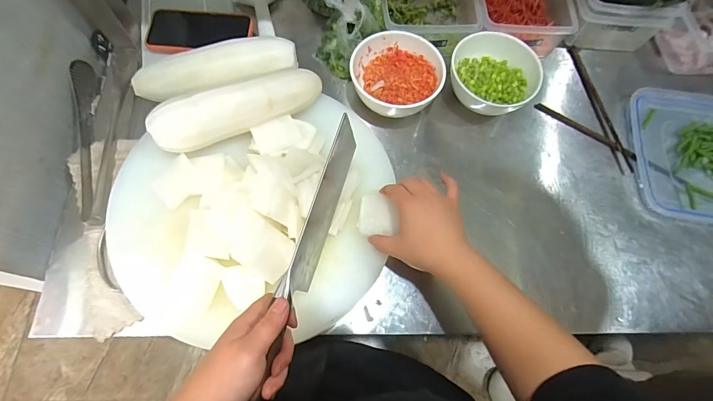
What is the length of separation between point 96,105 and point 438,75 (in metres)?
0.53

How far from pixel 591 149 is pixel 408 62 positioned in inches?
12.65

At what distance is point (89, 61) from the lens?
0.60 meters

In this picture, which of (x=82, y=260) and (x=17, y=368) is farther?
(x=17, y=368)

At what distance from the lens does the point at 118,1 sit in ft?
1.84

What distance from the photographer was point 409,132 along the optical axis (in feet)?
1.90

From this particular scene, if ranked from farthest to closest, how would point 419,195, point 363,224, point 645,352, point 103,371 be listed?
point 645,352 → point 103,371 → point 363,224 → point 419,195

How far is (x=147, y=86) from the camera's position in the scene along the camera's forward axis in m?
0.54

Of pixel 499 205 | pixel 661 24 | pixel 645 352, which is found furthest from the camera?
pixel 645 352

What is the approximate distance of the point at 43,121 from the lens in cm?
50.7

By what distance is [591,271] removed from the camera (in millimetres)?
497

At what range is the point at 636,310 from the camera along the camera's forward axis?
1.600 feet

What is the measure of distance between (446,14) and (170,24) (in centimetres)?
47.7

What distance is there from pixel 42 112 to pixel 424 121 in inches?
21.51

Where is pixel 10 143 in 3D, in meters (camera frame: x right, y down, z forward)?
(-0.429, -0.071, 0.454)

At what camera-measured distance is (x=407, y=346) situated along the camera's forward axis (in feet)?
4.04

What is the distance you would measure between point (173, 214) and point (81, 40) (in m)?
0.36

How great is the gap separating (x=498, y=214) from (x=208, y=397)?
423 mm

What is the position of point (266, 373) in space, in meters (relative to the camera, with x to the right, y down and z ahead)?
(-0.080, 0.154, 0.327)

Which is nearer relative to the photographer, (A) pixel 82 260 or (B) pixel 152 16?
(A) pixel 82 260

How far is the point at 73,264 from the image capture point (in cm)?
47.6

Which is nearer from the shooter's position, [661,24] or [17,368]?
[661,24]

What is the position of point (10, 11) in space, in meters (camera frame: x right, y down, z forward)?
(-0.428, -0.233, 0.452)
